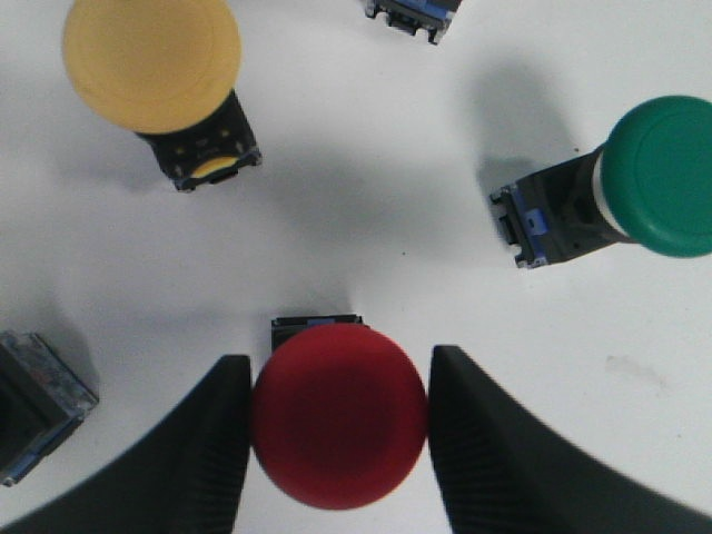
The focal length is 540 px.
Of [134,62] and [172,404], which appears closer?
[134,62]

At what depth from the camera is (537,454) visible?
0.251ft

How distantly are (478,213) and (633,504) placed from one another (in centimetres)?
14.8

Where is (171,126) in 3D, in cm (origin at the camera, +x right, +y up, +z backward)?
(-4.3, 2.7, -12.7)

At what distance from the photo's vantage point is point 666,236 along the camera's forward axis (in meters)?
0.129

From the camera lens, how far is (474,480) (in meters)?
0.088

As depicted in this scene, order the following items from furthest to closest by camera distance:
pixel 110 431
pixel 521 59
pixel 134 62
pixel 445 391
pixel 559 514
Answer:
pixel 521 59 > pixel 110 431 > pixel 134 62 > pixel 445 391 > pixel 559 514

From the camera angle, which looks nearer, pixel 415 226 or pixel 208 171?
pixel 208 171

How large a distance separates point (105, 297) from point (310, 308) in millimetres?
73

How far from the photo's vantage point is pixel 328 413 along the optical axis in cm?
10.7

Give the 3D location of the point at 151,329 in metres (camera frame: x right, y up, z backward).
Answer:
(-0.073, -0.031, -0.195)

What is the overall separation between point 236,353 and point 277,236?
0.045 meters

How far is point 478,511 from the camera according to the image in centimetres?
8.6

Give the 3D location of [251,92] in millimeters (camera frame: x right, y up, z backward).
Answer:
(-39, 56, -205)

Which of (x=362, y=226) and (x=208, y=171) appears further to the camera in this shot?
(x=362, y=226)

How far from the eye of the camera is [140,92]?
0.126 meters

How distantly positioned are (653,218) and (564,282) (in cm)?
8.1

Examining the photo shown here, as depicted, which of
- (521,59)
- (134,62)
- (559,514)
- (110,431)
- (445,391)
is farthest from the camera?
(521,59)

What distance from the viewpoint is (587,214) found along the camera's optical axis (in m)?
0.145

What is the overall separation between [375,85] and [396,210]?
0.049 m

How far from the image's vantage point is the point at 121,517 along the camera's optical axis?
0.211 ft

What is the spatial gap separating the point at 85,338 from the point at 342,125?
0.120 m

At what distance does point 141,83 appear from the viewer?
0.414ft
